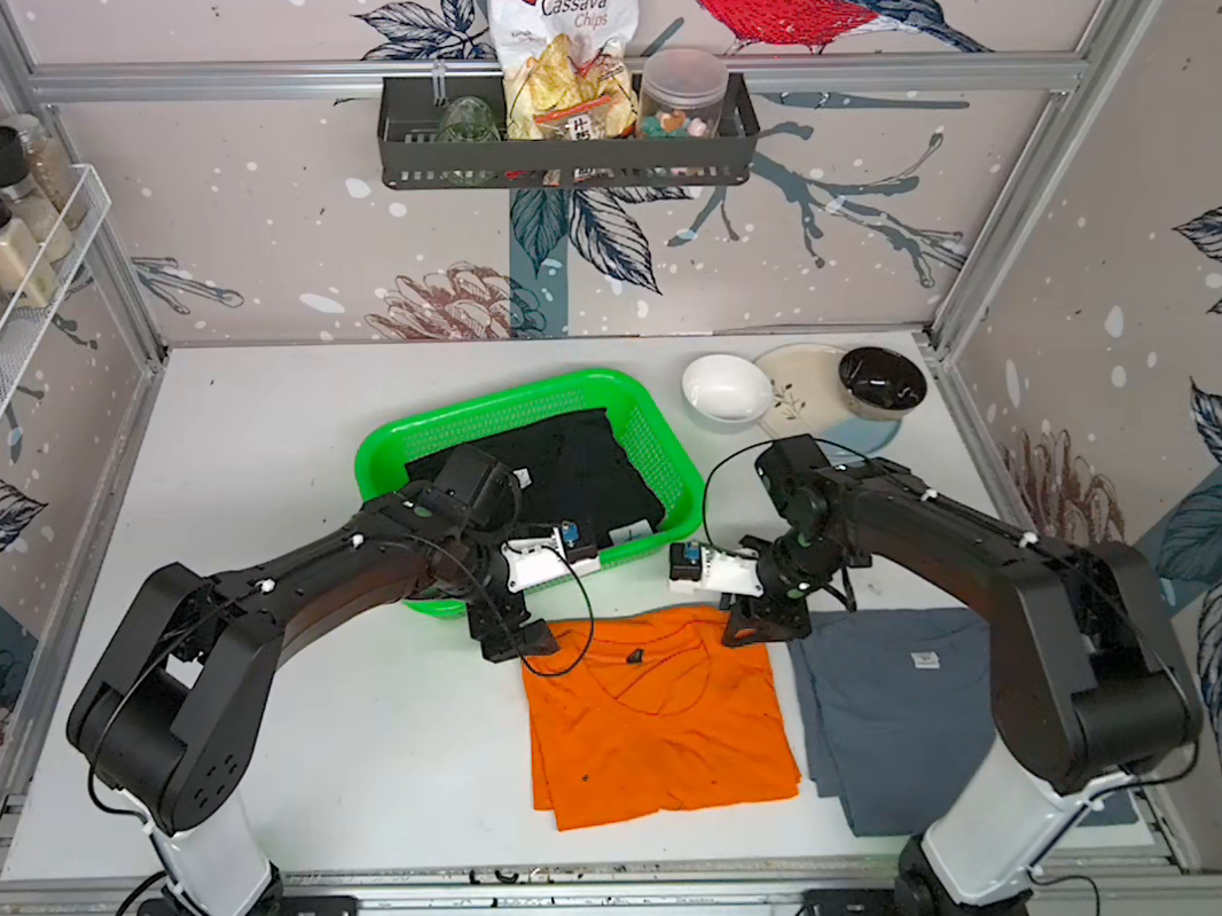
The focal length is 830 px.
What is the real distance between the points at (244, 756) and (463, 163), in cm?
62.9
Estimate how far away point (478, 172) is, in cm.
90.7
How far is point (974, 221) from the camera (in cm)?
115.1
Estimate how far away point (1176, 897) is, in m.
0.789
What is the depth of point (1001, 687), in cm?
51.8
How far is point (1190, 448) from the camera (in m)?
0.822
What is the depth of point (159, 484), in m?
1.079
